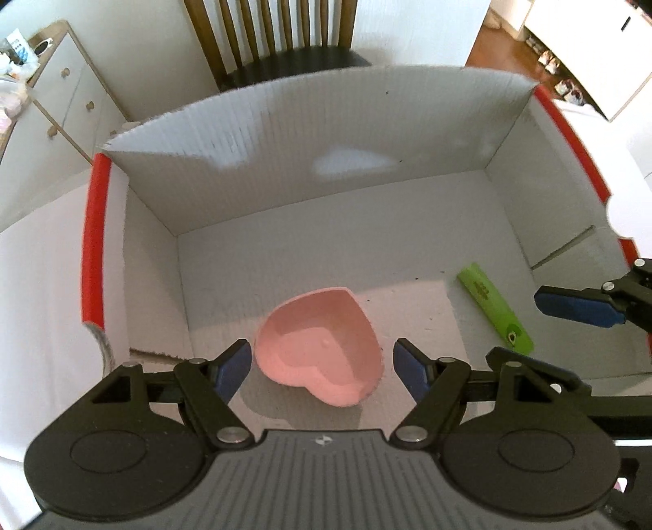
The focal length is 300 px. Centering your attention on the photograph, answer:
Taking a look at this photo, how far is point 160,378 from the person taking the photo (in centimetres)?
8.8

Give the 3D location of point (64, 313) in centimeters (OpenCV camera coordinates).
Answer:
(-22.9, 3.6, 19.6)

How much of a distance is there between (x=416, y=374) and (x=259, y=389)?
0.113 metres

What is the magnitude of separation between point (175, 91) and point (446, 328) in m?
0.988

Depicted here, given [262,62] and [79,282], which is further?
[262,62]

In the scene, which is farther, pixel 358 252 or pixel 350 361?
pixel 358 252

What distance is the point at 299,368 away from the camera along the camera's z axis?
177 mm

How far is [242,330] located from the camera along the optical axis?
0.197 metres

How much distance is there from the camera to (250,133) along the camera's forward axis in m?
0.152

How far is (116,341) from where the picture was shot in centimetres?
10.4

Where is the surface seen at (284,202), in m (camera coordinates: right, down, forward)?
(-0.028, -0.052, 0.218)

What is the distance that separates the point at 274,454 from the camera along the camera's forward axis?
0.052m

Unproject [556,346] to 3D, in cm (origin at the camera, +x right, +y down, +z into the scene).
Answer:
(18.5, 5.9, 18.5)

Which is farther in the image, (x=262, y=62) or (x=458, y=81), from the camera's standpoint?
(x=262, y=62)

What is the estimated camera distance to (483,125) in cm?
18.1

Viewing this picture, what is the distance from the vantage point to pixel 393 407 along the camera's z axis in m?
0.181

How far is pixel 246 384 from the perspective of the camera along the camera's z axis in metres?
0.186

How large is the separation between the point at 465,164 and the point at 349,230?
0.117m

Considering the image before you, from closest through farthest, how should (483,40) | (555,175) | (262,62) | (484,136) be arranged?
1. (555,175)
2. (484,136)
3. (262,62)
4. (483,40)

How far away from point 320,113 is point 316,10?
797 mm

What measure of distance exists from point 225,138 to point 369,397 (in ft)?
0.585

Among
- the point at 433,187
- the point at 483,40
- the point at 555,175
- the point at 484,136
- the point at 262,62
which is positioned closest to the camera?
the point at 555,175

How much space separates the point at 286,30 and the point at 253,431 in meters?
0.929
